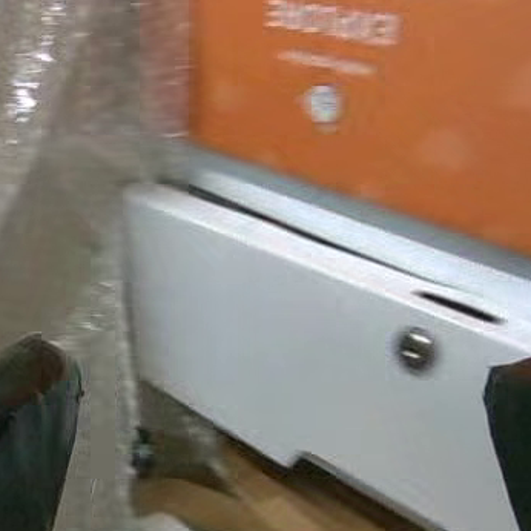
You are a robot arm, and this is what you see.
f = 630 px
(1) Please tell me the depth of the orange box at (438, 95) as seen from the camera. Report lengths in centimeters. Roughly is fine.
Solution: 25 cm
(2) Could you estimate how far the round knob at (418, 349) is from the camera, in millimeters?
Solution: 283 mm
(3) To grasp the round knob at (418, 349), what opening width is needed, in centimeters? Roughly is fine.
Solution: 2 cm
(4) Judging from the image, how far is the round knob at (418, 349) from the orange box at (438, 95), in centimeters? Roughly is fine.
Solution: 11 cm
